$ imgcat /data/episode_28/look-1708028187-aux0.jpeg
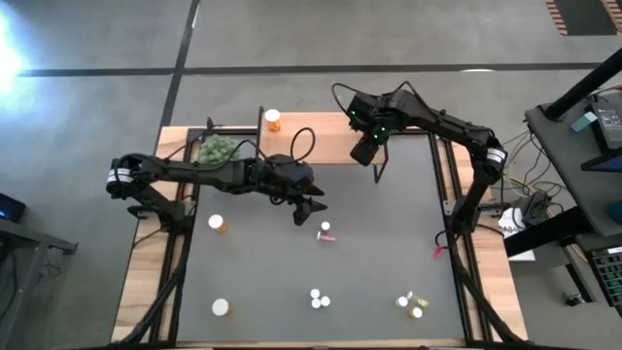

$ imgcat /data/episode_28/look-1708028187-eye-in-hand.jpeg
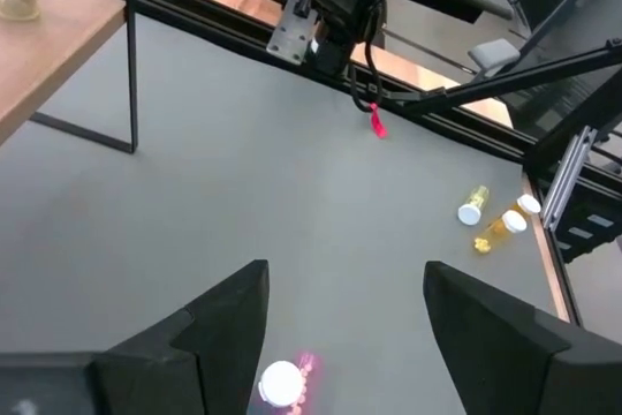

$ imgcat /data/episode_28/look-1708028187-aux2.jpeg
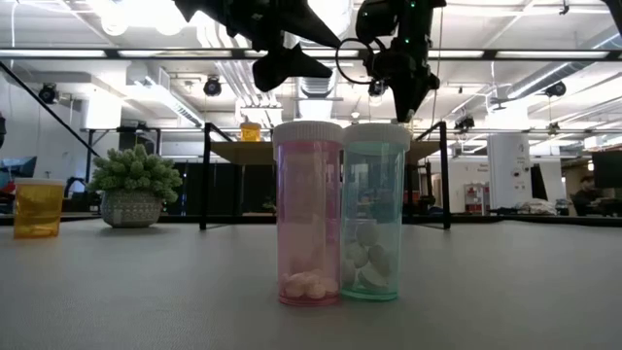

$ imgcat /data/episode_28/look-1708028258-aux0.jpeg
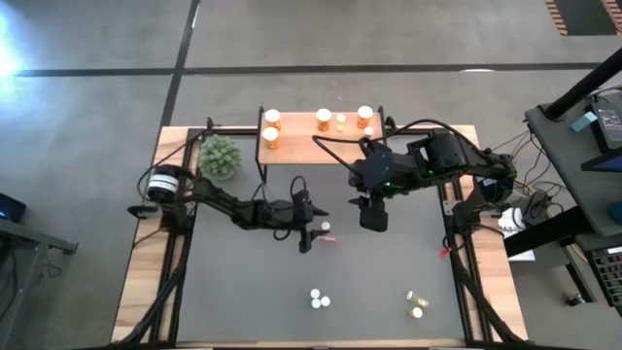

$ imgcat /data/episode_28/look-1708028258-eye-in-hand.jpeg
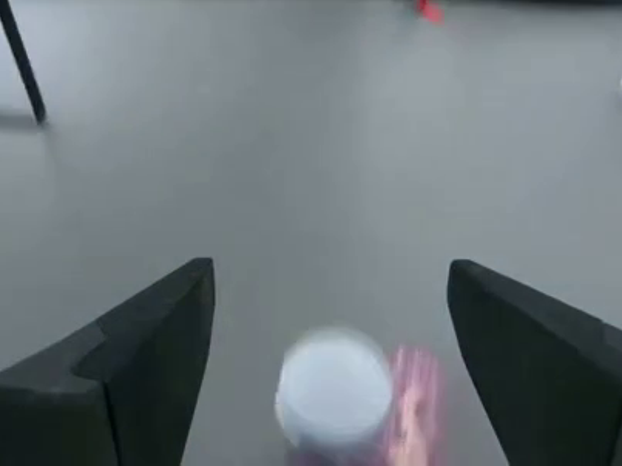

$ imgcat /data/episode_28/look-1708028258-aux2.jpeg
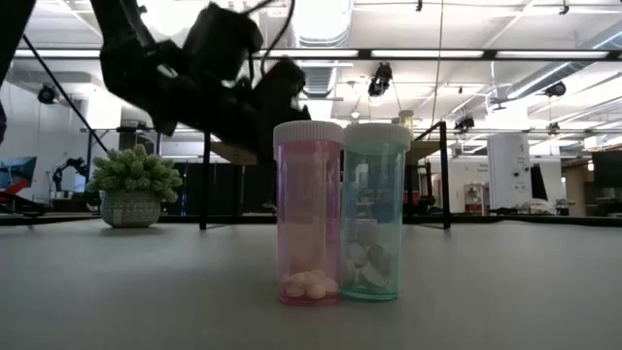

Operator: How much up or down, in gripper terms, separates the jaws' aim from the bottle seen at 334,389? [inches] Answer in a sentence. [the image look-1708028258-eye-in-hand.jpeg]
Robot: The tool-frame vertical offset from the gripper line to the bottle seen at 334,389 comes out to 1 inch down.
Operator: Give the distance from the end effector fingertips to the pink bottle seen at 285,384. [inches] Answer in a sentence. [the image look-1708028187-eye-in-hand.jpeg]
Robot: From the end effector fingertips to the pink bottle seen at 285,384 it is 6 inches.
